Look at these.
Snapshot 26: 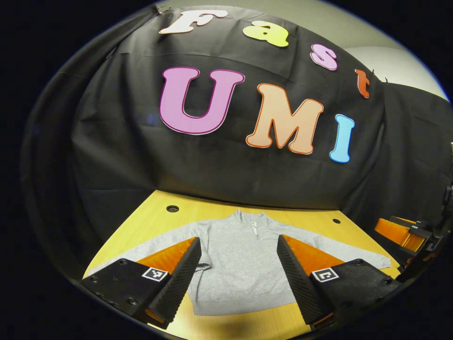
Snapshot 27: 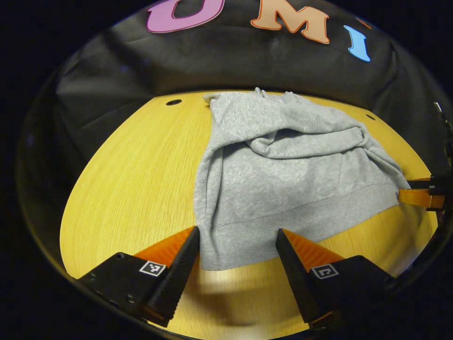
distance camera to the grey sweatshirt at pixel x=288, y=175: 18.3 centimetres
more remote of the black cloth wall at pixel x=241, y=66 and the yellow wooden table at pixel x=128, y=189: the black cloth wall
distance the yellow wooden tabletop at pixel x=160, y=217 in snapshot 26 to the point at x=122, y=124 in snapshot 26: 46.8 centimetres
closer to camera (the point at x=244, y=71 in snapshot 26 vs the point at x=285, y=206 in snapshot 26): the point at x=244, y=71 in snapshot 26
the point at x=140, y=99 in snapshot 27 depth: 48.5 centimetres
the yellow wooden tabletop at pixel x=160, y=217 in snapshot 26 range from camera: 51.4 centimetres
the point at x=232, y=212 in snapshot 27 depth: 15.7 centimetres
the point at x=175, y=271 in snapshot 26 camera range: 7.7 centimetres
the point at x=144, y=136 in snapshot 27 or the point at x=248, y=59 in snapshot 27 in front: the point at x=144, y=136 in snapshot 27
